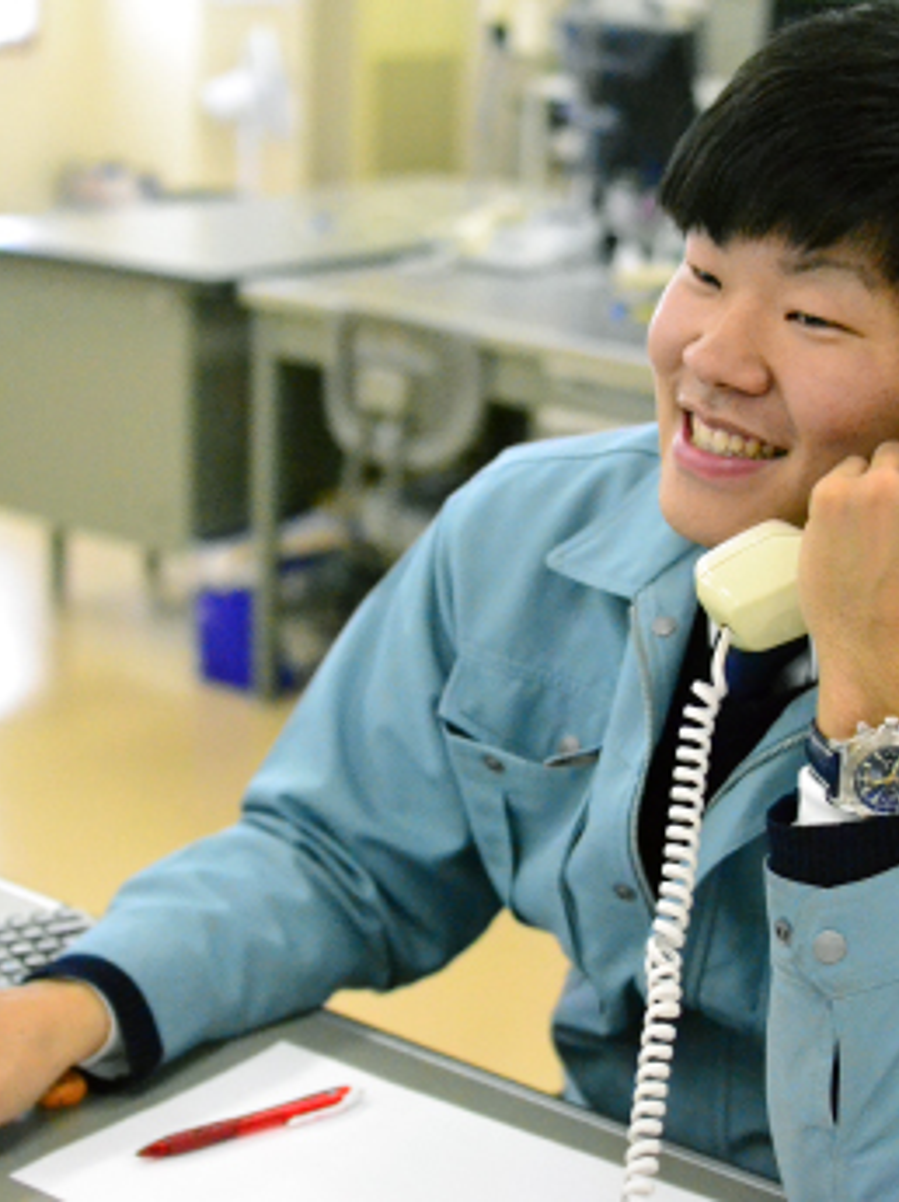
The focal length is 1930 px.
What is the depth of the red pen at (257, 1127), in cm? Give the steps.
Edge pixels: (138, 1156), (351, 1095)
Actual span parallel to the image plane: about 12.7 cm
Span in pixels = sqrt((351 - 138)^2 + (1156 - 1095)^2) = 222 px
Distance = focal length * actual span / span in pixels = 1930 * 12.7 / 222 = 110.4 cm
